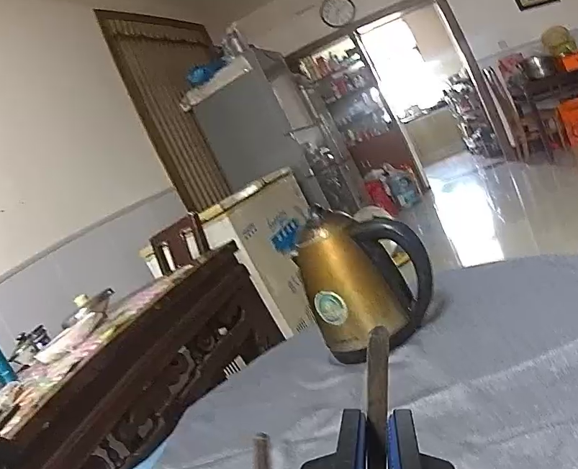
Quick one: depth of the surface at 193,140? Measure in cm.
320.8 cm.
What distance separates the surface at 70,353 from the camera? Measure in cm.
86.0 cm.
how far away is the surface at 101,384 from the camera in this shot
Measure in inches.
27.3 in.
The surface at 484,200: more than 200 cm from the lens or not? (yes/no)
Yes.
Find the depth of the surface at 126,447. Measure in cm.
67.9 cm.
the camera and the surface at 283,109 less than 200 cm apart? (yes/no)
No.
